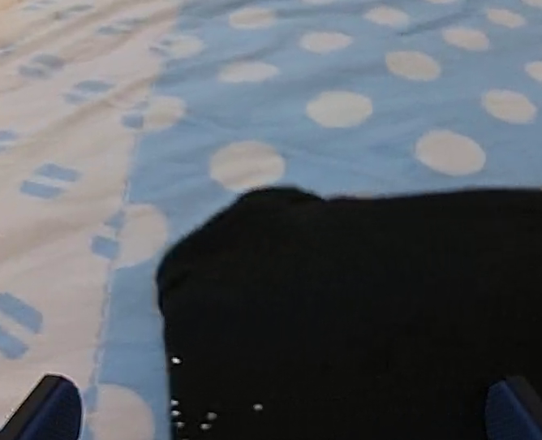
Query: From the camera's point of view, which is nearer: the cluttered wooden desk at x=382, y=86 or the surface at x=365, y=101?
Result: I don't see any cluttered wooden desk in this image.
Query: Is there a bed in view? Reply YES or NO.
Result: YES.
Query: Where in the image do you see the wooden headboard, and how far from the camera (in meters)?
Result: I'd need a view that shows the wooden headboard, and this one doesn't.
